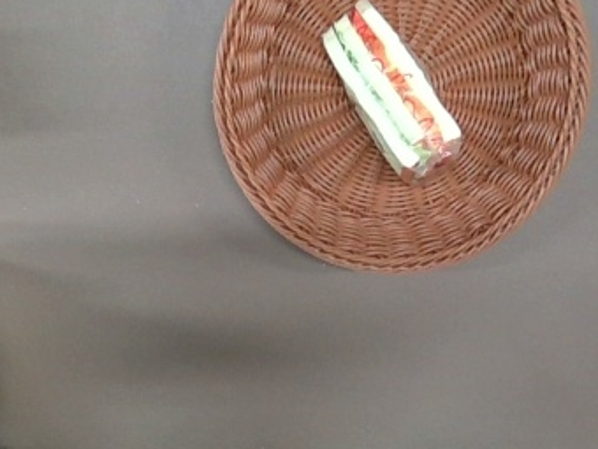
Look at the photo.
| viewer distance to the spot at pixel (563,74) | 550 millimeters |
| dist the spot at pixel (138,231) to the spot at pixel (563,74) | 386 millimeters |
| the spot at pixel (313,166) depth estimate | 601 millimeters |
| depth reading for the spot at pixel (138,231) | 629 millimeters |
| deeper of the spot at pixel (387,73) and the spot at pixel (83,266) | the spot at pixel (83,266) |
